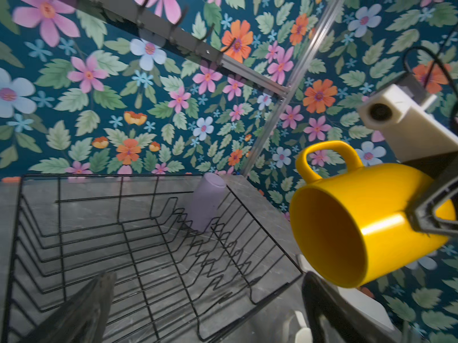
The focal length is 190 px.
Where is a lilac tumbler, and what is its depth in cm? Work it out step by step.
Location: (208, 194)
Opposite edges: (191, 228), (220, 176)
Span in pixels = sqrt((220 - 191)^2 + (228 - 176)^2) = 60 px
Actual span ≈ 14.6 cm
Distance from the camera = focal length * actual span / span in pixels = 190 * 14.6 / 60 = 46.2 cm
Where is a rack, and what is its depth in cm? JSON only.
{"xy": [195, 281], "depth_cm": 41.3}
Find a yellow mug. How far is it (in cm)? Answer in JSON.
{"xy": [351, 204], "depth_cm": 13.7}
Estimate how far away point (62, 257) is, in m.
0.346
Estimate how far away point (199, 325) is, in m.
0.352
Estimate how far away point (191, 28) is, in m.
0.479
